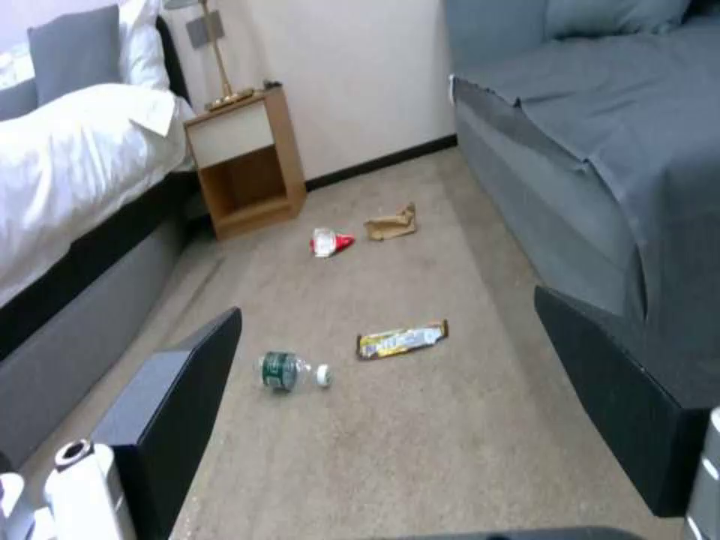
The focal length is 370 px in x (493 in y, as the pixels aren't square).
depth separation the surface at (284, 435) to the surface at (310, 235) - 799 millimeters
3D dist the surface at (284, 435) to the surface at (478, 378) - 374 millimeters
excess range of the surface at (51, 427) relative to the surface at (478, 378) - 238 millimeters
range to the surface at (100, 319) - 1091 millimeters
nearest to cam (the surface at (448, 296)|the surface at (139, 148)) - the surface at (448, 296)
